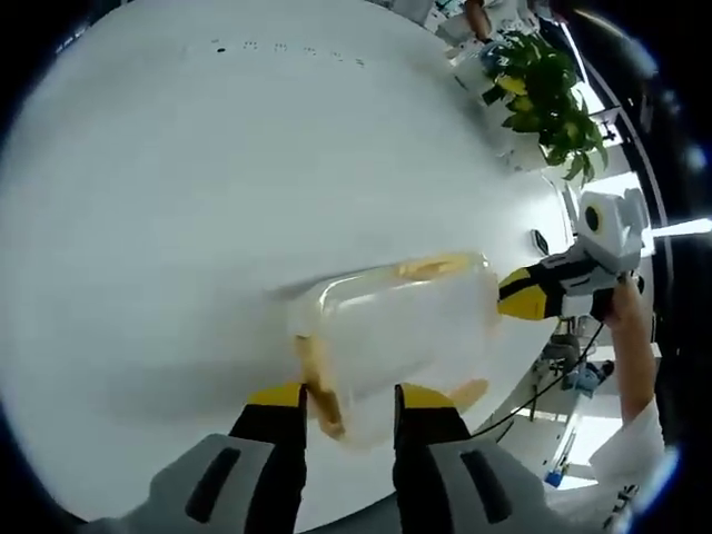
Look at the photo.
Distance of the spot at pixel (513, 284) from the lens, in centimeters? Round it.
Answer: around 19 cm
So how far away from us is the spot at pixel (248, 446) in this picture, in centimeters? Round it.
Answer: around 5 cm
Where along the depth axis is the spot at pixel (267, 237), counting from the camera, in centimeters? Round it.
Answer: around 17 cm
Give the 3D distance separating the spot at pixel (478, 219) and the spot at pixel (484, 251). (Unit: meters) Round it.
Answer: around 0.05 m
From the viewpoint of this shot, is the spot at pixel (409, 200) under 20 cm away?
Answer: no
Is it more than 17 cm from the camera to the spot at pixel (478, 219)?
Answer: yes
